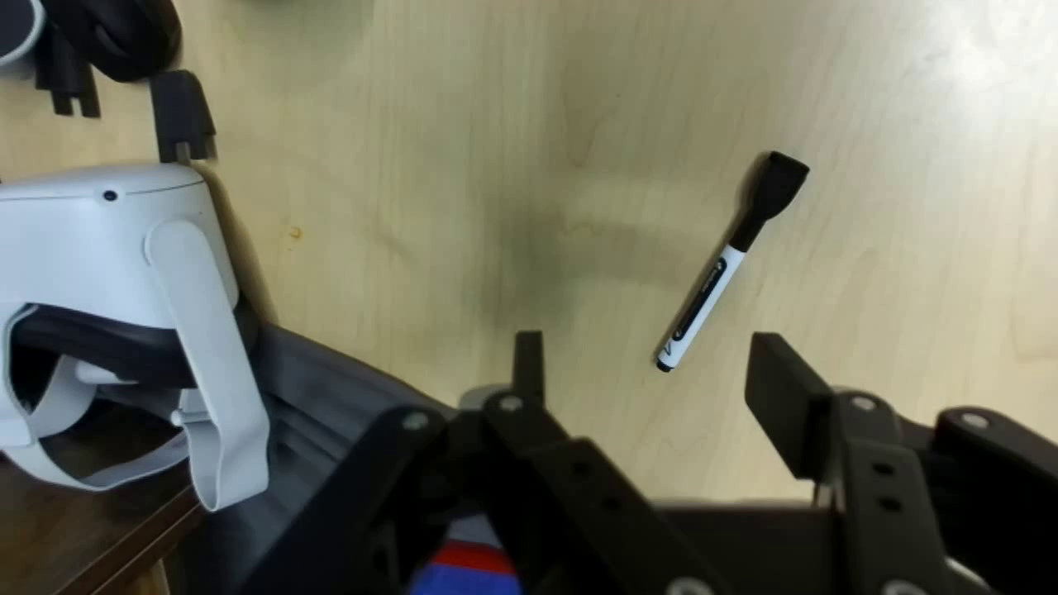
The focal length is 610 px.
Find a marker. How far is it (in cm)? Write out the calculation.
Pixel: (717, 280)
Opposite edges: (675, 367), (792, 158)
Apparent size = √((792 − 675)² + (367 − 158)²) = 240 px
Actual size ≈ 12.4 cm
Depth = focal length × actual size ÷ apparent size = 610 × 12.4 ÷ 240 = 31.5 cm
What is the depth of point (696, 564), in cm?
7.4
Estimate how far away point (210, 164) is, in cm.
36.6
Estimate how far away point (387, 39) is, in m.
0.318
